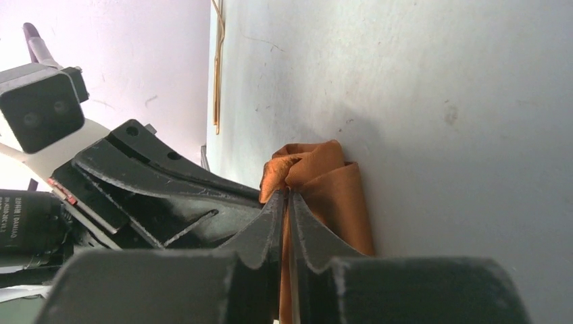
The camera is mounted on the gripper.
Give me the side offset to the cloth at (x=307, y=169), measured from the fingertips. 1.0 cm to the right.
